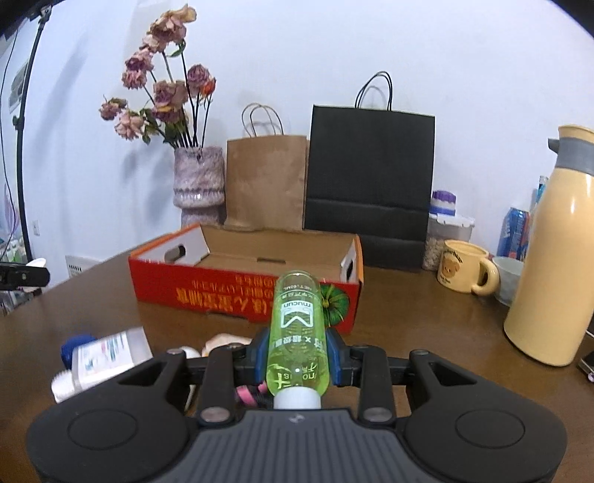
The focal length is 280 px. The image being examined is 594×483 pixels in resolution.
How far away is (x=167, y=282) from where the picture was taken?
0.347 m

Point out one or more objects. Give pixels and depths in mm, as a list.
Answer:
- green bottle [297, 334]: 119 mm
- red carton [245, 294]: 329 mm

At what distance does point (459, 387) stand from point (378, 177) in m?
0.505

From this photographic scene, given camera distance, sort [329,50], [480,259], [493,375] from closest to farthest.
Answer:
1. [493,375]
2. [480,259]
3. [329,50]

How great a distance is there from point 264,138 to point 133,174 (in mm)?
501

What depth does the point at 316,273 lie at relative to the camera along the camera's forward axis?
1.657 feet

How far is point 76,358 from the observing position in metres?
0.181

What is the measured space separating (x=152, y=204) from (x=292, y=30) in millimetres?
666

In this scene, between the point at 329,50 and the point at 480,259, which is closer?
the point at 480,259

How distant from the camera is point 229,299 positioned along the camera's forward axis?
0.337 meters

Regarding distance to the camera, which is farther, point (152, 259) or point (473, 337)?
point (152, 259)

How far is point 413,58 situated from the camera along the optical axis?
0.477 m

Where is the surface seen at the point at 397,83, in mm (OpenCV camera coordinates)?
(234, -437, 515)

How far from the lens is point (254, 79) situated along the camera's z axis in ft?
1.915

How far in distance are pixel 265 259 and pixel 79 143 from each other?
0.986 metres

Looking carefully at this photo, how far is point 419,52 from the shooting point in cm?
46.7

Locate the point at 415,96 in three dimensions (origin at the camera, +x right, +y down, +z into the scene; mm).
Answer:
(278, -406, 516)

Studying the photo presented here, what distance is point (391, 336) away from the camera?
326mm
